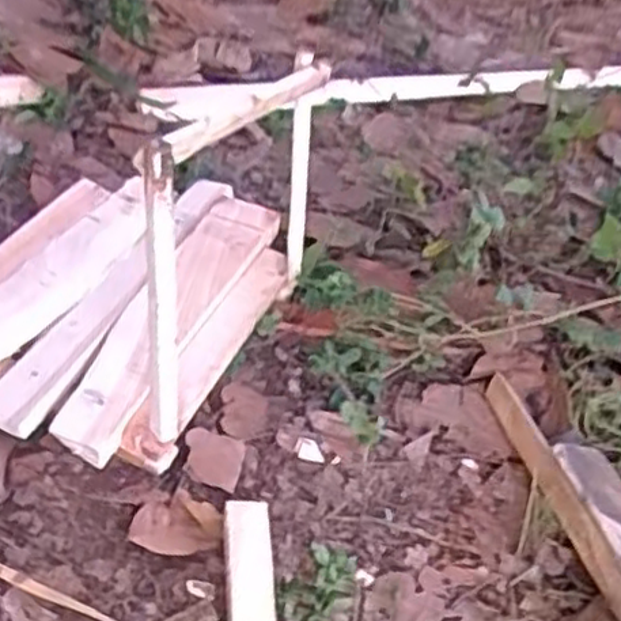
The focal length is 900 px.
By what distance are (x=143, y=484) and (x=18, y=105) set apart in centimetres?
55.8

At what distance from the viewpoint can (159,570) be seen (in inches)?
26.91

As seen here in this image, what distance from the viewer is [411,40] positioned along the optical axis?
1.409 meters

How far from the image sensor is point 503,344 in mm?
881

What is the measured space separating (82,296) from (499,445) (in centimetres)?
41.5

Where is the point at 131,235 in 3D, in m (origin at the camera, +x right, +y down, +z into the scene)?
(-0.186, -0.075, 0.940)

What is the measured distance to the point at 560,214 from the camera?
109.3 cm

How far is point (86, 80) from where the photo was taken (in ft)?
3.743

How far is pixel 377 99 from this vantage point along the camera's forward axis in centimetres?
121.5

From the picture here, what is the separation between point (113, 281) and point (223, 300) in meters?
0.109

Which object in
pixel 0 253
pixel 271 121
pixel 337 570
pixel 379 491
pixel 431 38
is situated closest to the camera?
pixel 337 570

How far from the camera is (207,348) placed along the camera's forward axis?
2.670 ft

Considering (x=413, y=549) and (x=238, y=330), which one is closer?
(x=413, y=549)

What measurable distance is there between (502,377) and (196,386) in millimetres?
302

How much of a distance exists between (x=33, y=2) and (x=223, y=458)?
810 millimetres

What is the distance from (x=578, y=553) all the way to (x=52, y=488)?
43.3 cm

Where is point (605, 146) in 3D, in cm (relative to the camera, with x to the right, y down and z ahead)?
(40.4, -22.1, 127.6)

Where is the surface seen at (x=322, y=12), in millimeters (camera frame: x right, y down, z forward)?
(17, -433, 1384)

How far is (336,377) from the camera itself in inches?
32.61

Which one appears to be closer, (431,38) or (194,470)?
(194,470)

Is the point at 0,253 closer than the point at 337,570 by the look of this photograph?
No

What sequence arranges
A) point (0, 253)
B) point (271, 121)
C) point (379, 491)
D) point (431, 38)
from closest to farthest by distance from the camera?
point (379, 491) < point (0, 253) < point (271, 121) < point (431, 38)

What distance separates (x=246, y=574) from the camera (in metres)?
0.667
